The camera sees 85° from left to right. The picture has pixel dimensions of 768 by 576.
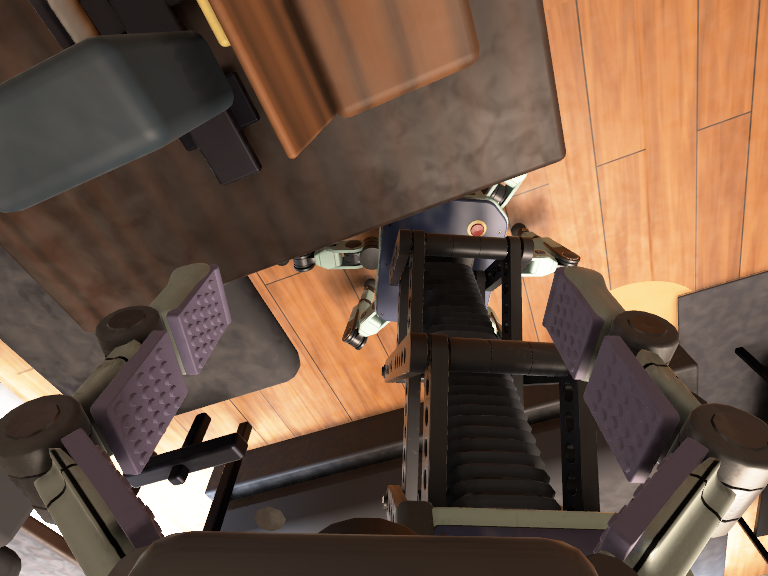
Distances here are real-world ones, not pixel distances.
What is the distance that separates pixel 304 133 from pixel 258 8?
0.290ft

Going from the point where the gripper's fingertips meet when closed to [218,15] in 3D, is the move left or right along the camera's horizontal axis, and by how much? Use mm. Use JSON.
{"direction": "left", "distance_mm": 103}

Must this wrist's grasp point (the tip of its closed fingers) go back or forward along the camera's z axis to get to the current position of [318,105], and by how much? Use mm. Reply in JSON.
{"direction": "forward", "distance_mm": 225}

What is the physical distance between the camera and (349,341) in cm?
126.3

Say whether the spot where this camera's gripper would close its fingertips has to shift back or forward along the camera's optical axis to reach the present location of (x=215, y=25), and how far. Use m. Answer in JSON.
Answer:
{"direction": "forward", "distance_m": 0.127}

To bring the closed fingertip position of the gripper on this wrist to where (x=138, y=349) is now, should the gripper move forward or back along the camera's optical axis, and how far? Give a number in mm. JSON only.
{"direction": "back", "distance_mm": 41}

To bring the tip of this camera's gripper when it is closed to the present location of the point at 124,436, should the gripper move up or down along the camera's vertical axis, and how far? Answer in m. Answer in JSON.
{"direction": "down", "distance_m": 0.030}

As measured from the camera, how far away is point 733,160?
1.245 m

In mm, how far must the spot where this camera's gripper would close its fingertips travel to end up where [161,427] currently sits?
74

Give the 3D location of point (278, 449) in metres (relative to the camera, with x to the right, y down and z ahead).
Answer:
(-0.465, 0.712, 1.857)

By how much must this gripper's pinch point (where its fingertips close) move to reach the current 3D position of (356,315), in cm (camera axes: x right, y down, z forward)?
(-8.6, 8.3, 116.3)

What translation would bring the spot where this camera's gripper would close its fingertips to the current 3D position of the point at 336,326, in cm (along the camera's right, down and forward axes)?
(-17.6, 14.1, 142.0)

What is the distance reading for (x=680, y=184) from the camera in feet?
4.209

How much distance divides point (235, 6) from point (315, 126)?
99 mm

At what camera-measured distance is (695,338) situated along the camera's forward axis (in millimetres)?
1592

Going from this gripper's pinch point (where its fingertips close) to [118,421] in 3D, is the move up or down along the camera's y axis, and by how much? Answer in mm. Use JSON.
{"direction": "down", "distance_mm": 26}

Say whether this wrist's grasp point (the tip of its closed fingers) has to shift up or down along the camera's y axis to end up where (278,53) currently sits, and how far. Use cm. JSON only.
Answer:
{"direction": "up", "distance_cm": 17.7}

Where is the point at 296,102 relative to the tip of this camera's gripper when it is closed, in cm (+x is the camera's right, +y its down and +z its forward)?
(-6.8, -14.5, 18.5)

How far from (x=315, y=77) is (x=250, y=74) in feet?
0.357

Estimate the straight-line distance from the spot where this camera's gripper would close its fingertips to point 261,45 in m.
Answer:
0.244
